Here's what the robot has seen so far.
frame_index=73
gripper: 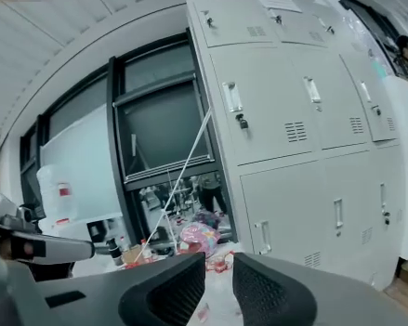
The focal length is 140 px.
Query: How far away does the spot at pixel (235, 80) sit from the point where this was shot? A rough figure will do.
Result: 17 inches
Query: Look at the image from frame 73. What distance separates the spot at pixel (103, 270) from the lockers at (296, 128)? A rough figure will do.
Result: 66 inches
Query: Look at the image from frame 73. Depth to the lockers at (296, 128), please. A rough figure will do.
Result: 15 inches
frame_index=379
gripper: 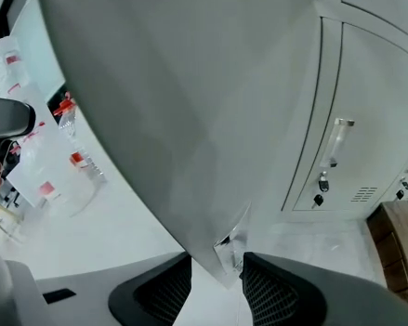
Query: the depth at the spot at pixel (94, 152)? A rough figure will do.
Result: 21 inches
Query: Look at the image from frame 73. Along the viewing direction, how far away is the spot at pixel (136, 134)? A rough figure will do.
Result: 55 inches
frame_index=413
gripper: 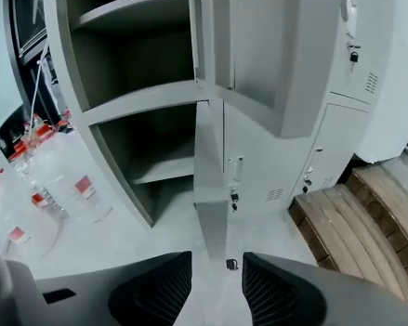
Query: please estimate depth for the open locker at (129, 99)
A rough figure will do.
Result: 10 inches
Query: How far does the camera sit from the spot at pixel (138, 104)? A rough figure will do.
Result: 10 inches
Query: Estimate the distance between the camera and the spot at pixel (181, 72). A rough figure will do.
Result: 22 inches
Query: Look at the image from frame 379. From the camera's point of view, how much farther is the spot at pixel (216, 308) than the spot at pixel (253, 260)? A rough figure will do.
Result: 6 inches
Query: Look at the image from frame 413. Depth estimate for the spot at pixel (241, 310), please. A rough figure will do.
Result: 11 inches
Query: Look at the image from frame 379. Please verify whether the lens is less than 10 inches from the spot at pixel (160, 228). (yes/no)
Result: no
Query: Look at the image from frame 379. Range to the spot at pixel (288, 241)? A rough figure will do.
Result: 12 inches
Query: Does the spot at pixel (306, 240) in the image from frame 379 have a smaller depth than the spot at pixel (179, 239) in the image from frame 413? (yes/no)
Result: yes
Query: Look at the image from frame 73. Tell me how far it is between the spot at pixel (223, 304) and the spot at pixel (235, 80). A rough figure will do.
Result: 38 inches
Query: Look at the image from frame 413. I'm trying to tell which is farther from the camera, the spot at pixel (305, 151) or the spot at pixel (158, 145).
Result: the spot at pixel (158, 145)
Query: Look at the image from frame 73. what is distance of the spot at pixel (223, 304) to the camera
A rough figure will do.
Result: 19 inches
